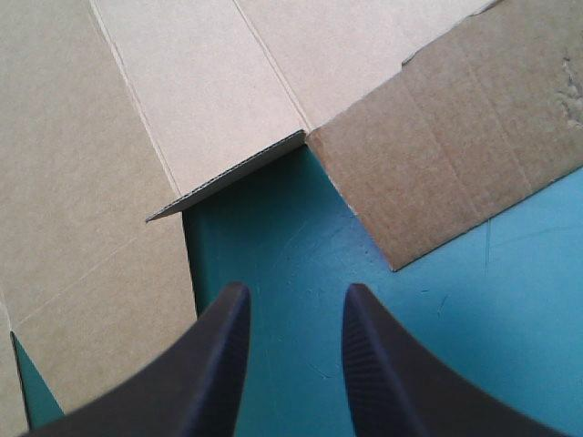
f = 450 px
Point x=176, y=378 sits 7.5 centimeters from the camera.
Point x=436, y=385 sits 7.4 centimeters from the camera.
Point x=118, y=364 sits 31.5 centimeters from the camera.
Point x=444, y=241 sits 25.5 centimeters from the camera.
Point x=545, y=345 sits 23.3 centimeters from the camera.
Point x=395, y=190 sits 24.1 centimeters from the camera.
From the lens, point x=127, y=293 is about 32.1 centimeters away.
